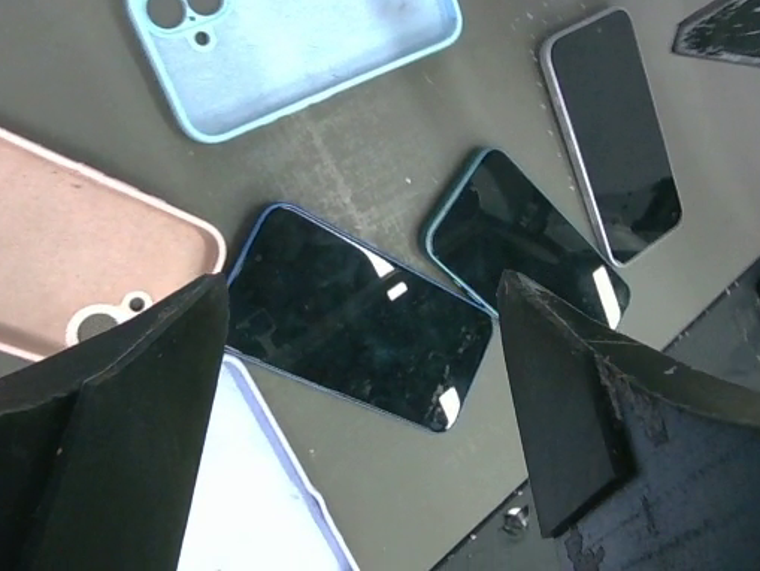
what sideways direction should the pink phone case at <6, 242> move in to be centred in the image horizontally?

right

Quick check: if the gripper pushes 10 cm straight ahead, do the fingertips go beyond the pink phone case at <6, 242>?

yes

